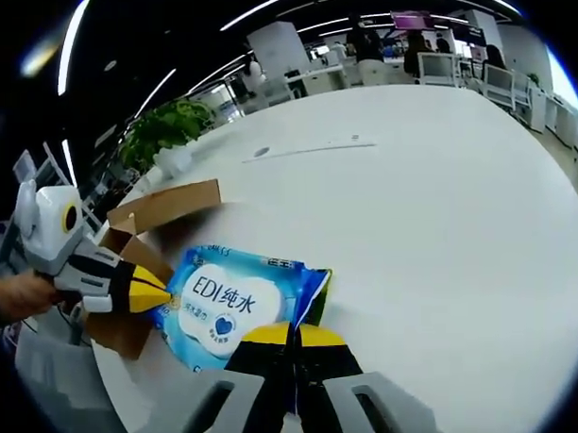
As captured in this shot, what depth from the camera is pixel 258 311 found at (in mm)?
130

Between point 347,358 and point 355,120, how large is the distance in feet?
1.511

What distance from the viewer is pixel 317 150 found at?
0.349 metres

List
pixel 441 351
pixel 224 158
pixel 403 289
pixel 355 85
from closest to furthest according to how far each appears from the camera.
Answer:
pixel 441 351 → pixel 403 289 → pixel 224 158 → pixel 355 85

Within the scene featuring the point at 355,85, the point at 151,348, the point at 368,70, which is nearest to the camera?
the point at 151,348

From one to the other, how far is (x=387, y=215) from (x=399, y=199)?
0.029 m

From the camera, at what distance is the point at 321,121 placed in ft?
1.551

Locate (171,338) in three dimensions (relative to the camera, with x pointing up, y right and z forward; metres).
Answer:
(-0.109, -0.109, 0.134)

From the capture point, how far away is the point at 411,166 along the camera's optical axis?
0.227 m

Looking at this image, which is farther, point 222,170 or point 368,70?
point 368,70

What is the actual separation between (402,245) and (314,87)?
3073mm

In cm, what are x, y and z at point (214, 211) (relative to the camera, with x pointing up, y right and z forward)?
(0.9, -12.8, 33.0)

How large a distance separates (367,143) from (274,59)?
556.0cm

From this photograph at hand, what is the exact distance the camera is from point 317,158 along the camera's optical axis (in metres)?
0.327

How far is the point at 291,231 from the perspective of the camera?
225mm

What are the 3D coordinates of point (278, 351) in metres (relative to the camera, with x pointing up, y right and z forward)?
(-0.057, -0.005, 0.070)

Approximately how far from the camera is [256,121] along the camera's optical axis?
0.788m

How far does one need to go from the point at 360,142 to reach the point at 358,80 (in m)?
2.751

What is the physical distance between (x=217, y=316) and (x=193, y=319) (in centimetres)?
2.7

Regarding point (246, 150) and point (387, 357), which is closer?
point (387, 357)

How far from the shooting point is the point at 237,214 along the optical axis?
293 millimetres

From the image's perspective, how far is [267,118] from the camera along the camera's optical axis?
2.402 feet

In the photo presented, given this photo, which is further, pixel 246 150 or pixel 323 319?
pixel 246 150
